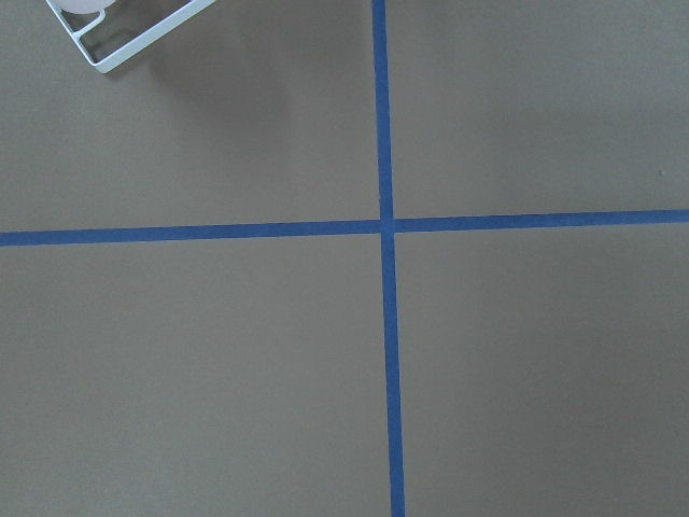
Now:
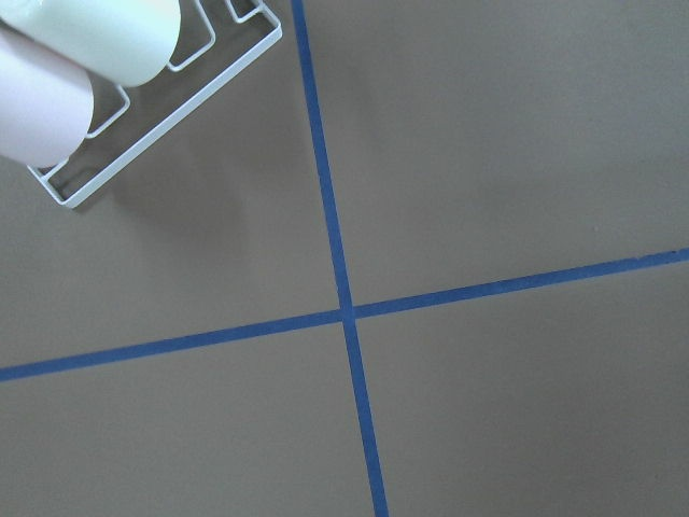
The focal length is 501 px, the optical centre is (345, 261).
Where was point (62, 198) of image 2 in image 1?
[94, 60]
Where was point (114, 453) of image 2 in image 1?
[128, 336]
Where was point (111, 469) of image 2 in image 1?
[124, 351]
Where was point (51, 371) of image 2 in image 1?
[68, 243]
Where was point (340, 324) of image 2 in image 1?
[378, 236]
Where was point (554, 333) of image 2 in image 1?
[599, 275]
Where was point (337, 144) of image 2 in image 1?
[400, 41]
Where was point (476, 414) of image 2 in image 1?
[505, 345]
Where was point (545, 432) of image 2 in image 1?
[572, 372]
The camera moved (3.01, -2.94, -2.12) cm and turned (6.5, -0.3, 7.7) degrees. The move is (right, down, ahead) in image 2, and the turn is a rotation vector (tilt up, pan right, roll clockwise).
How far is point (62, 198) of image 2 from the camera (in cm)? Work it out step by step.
Match in image 1: (94, 60)
Lens distortion: small
Corrected for the turn = (94, 60) rotated by (-6.5, 0.3, -7.7) degrees = (86, 157)
Shift in y = 157 - 198 = -41 px
Pixels from centre = 157 - 261 = -104 px
Depth = (focal length * move down - pixels from centre * move ahead) / shift = (501 * (-2.94) - (-104) * (-2.12)) / (-41) = (-1472.94 - 220.48) / (-41) = -1693.42 / (-41) = 41.3 cm
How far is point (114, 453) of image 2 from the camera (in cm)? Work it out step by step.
Match in image 1: (128, 336)
Lens distortion: small
Corrected for the turn = (128, 336) rotated by (-6.5, 0.3, -7.7) degrees = (141, 424)
Shift in y = 424 - 453 = -29 px
Pixels from centre = 424 - 261 = 163 px
Depth = (focal length * move down - pixels from centre * move ahead) / shift = (501 * (-2.94) - 163 * (-2.12)) / (-29) = (-1472.94 - (-345.56)) / (-29) = -1127.38 / (-29) = 38.9 cm
